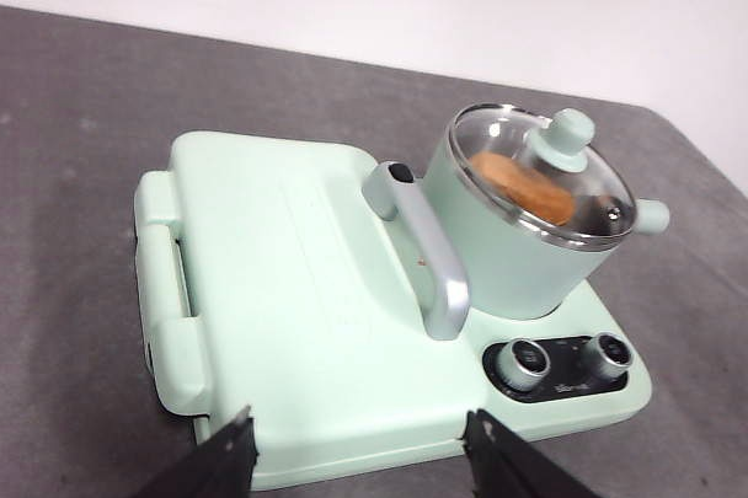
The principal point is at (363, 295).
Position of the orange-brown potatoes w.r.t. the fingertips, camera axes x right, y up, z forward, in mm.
(115, 111, 289)

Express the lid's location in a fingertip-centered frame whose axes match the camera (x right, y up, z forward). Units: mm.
(127, 124, 286)

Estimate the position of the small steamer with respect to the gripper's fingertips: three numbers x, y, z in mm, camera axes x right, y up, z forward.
(96, 60, 268)

